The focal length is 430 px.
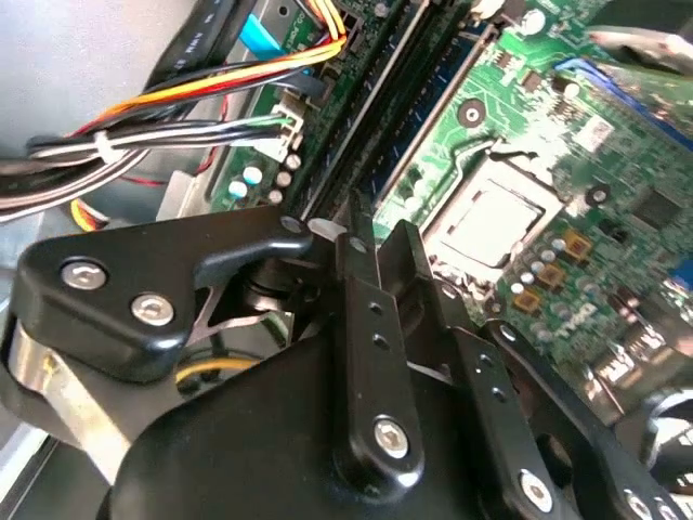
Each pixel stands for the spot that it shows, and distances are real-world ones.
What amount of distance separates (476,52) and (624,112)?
0.255 feet

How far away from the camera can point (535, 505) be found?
6.4cm

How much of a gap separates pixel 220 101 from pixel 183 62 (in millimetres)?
66

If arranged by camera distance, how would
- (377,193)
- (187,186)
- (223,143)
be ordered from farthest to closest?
(187,186) > (377,193) > (223,143)

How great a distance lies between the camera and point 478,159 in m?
0.187

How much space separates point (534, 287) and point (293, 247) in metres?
0.160

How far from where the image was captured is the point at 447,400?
8.8 cm

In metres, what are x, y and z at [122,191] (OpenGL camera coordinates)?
(-0.107, 0.032, -0.206)

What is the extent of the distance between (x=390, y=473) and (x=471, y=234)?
0.514 feet

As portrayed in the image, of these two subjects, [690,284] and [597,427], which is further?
[690,284]

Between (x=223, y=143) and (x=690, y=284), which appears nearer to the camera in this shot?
(x=223, y=143)

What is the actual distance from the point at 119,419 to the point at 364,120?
137 millimetres

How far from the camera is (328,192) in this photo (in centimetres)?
18.0

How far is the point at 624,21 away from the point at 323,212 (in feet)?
0.394

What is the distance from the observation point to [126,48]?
0.587 feet

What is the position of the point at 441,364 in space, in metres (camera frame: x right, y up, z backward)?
(0.022, -0.025, -0.100)

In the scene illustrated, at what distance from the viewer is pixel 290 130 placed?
15.9 cm

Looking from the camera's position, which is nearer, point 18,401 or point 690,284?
point 18,401

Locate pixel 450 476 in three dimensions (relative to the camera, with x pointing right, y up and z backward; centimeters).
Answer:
(1.8, -3.7, -7.1)

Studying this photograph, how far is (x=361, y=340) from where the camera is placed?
0.083m

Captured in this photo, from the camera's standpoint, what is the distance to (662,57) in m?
0.117

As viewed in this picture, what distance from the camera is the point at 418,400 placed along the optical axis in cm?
8.5

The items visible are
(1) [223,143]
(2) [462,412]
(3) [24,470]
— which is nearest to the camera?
(2) [462,412]
